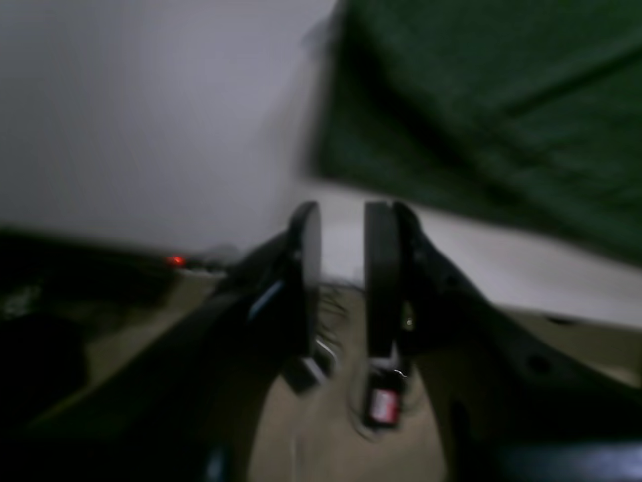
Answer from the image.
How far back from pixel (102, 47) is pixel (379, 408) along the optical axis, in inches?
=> 28.4
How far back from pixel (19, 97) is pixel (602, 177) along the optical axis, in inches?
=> 1.6
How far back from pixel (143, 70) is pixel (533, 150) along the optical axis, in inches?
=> 1.2
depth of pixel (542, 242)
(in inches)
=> 8.0
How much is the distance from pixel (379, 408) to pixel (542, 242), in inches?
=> 31.7
